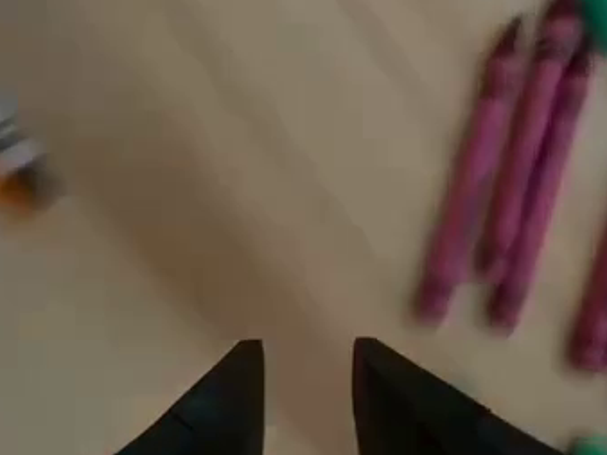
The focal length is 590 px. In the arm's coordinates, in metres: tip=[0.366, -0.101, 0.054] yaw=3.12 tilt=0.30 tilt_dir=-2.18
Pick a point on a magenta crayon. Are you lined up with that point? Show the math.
Magenta crayon: at (446, 267)
Where the gripper would land: (256, 305)
Error right in the picture ≈ 0.057 m
Error up in the picture ≈ 0.010 m
Picture right, in the arm's axes = (cos(yaw), sin(yaw)) = (cos(3.12), sin(3.12)) = (-1.000, 0.022)
Picture up, in the arm's axes = (-sin(yaw), cos(yaw)) = (-0.022, -1.000)
Move = error right · picture right + error up · picture up = 0.057 · (-1.000, 0.022) + 0.010 · (-0.022, -1.000) = (-0.057, -0.009) m
Goal = tip + move = (0.366, -0.101) + (-0.057, -0.009) = (0.309, -0.110) m
Length of the move = √((-0.057)² + (-0.009)²) = 0.058 m
Lined up (within 0.02 m)? 0.058 ≥ 0.02, so no
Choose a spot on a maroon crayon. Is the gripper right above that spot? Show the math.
Maroon crayon: at (509, 297)
Where the gripper would land: (256, 305)
Error right in the picture ≈ 0.077 m
Error up in the picture ≈ 0.001 m
Picture right, in the arm's axes = (cos(yaw), sin(yaw)) = (cos(3.12), sin(3.12)) = (-1.000, 0.022)
Picture up, in the arm's axes = (-sin(yaw), cos(yaw)) = (-0.022, -1.000)
Move = error right · picture right + error up · picture up = 0.077 · (-1.000, 0.022) + 0.001 · (-0.022, -1.000) = (-0.077, 0.001) m
Goal = tip + move = (0.366, -0.101) + (-0.077, 0.001) = (0.289, -0.100) m
Length of the move = √((-0.077)² + 0.001²) = 0.077 m
Lined up (within 0.02 m)? 0.077 ≥ 0.02, so no
